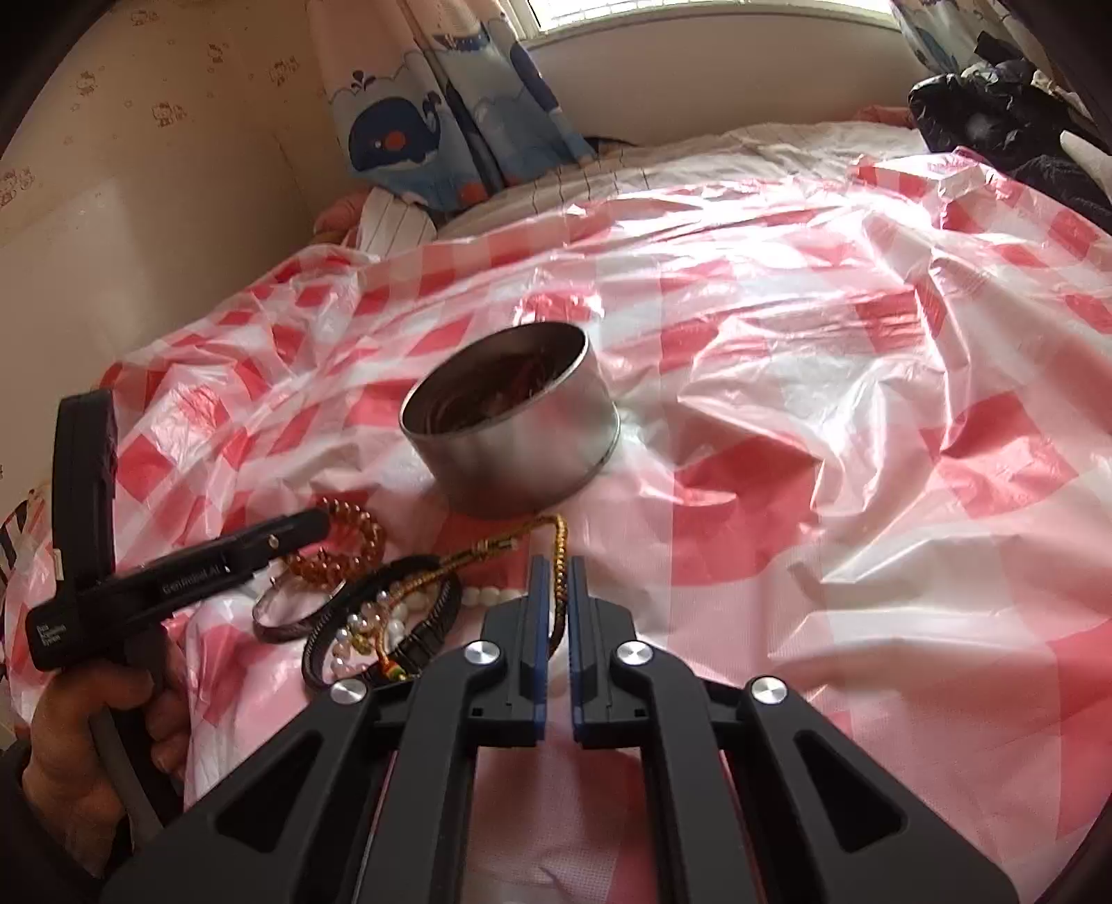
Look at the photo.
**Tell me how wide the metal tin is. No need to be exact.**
Roughly 85 mm

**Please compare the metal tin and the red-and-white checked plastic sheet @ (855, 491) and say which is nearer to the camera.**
The red-and-white checked plastic sheet

